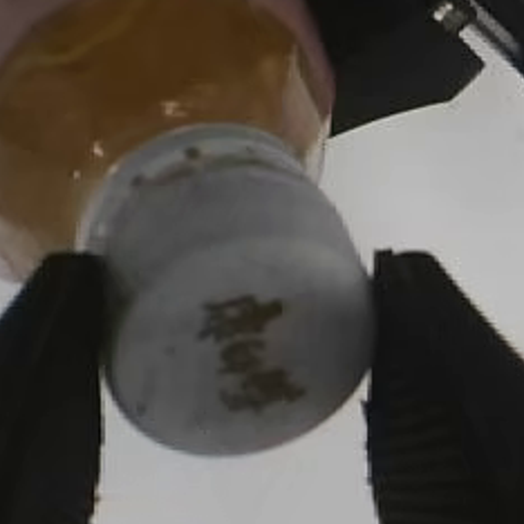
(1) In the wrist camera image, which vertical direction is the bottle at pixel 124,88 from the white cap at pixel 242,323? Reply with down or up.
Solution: up
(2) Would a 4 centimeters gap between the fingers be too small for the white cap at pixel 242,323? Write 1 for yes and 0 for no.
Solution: 0
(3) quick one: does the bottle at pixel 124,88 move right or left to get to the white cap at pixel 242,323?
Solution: right
